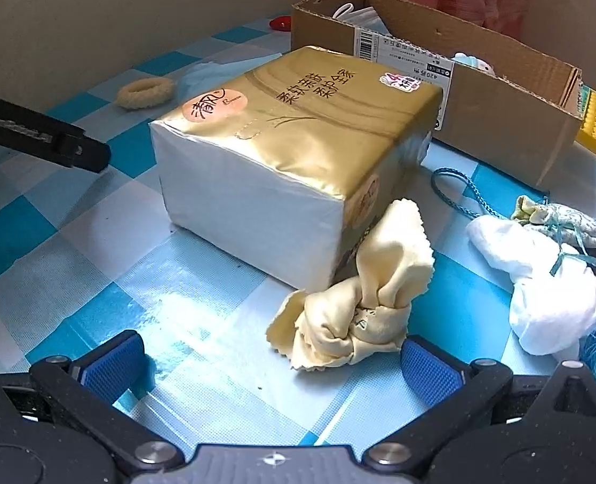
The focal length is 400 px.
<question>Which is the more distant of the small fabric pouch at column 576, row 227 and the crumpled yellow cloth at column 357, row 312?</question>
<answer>The small fabric pouch.</answer>
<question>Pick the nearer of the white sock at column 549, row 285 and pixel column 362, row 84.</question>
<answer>The white sock at column 549, row 285.</answer>
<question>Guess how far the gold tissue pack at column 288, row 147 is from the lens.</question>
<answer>About 14.6 centimetres.</answer>
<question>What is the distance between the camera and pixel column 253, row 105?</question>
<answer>About 16.8 centimetres.</answer>
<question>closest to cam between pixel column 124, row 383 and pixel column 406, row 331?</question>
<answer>Pixel column 124, row 383.</answer>
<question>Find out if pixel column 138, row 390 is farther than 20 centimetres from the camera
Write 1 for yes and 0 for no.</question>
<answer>0</answer>
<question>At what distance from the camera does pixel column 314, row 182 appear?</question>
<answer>About 13.5 centimetres.</answer>
